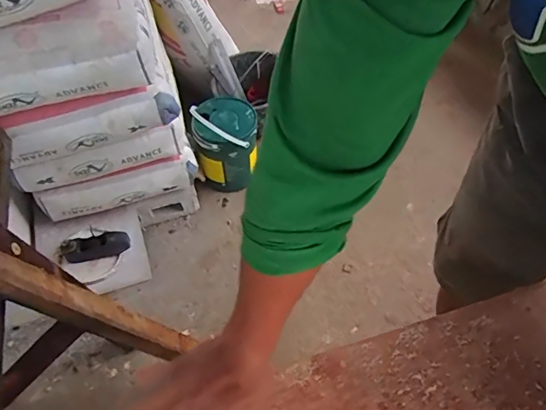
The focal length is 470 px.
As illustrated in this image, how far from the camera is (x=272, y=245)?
1.238 ft

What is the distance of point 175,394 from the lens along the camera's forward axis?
480mm

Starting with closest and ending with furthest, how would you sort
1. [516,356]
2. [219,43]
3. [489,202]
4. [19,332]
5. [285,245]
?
1. [285,245]
2. [516,356]
3. [489,202]
4. [19,332]
5. [219,43]

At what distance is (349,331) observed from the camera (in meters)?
1.121

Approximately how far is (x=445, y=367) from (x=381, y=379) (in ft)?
0.242

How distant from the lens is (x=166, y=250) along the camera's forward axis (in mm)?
1248

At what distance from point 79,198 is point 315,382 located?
82.3 cm

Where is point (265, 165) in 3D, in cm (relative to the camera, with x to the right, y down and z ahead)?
(-0.5, -2.8, 33.7)

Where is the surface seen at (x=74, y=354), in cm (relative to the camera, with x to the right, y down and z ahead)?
(-45.4, 34.4, 107.0)

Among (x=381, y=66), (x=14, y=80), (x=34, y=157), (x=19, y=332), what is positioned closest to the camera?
(x=381, y=66)

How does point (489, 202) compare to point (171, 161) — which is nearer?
point (489, 202)

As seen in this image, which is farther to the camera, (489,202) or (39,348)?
(39,348)

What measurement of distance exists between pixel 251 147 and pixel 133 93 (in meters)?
0.420

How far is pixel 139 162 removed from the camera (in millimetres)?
1096

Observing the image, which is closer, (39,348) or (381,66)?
(381,66)

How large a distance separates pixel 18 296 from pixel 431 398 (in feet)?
1.842

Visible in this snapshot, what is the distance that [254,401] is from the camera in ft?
1.519

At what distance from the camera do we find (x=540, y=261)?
0.545m

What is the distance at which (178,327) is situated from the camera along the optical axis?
1.131 m

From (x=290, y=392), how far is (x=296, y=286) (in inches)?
5.60

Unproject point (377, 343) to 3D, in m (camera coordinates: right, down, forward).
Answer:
(0.119, 0.159, 0.536)

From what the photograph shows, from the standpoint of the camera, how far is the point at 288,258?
38.6 cm

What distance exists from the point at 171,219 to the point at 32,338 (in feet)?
1.468
